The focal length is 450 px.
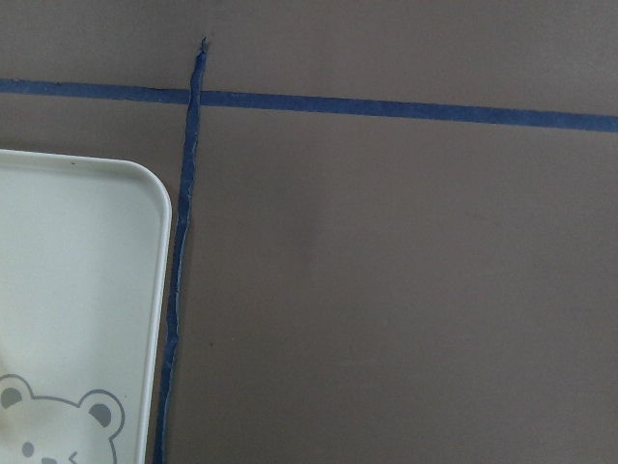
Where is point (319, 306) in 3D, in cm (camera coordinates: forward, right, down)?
(29.2, 0.6, 4.7)

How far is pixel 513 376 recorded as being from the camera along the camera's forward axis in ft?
0.913

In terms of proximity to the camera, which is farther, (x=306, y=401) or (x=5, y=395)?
(x=5, y=395)

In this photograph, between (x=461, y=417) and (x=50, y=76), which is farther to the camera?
(x=50, y=76)

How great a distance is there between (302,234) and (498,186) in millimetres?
127

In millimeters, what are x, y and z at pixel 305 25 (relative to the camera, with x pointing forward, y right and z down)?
(294, -2, -137)

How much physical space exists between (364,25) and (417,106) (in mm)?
63

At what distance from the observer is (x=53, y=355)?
310 millimetres

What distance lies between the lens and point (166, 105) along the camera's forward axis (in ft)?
0.999

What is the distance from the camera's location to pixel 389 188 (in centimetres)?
28.7

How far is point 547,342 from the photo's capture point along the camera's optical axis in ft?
0.906

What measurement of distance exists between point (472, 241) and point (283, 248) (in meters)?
0.120

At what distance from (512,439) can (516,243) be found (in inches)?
4.79

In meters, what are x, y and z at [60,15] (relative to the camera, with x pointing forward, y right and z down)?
(0.314, -0.175, -0.154)

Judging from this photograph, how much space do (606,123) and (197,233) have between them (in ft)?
0.874

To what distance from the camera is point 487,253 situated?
28.0 cm

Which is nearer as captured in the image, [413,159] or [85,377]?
[413,159]

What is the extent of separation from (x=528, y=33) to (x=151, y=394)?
1.102 feet

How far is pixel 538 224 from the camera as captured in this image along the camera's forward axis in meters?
0.277

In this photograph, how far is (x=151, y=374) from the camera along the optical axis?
297 mm

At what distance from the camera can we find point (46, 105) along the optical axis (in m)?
0.315
